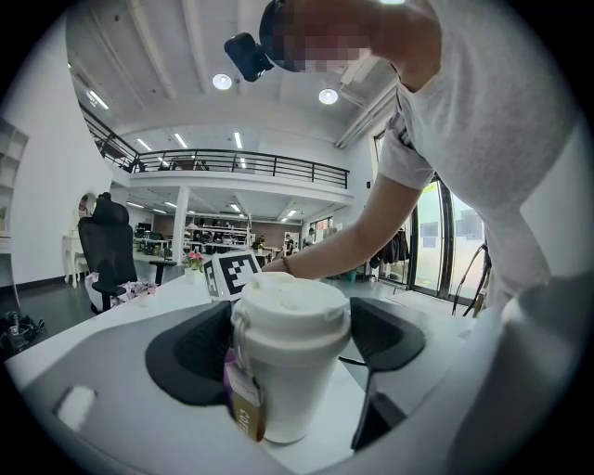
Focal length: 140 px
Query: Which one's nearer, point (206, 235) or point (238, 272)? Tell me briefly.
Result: Point (238, 272) is closer.
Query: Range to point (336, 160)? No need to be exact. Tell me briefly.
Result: About 16 feet.
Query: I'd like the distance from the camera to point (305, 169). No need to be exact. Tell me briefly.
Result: 15 feet from the camera.
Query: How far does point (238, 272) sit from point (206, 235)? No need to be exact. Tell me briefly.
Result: About 15 feet, straight-line.
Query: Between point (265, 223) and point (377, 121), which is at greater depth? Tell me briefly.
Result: Looks like point (265, 223).
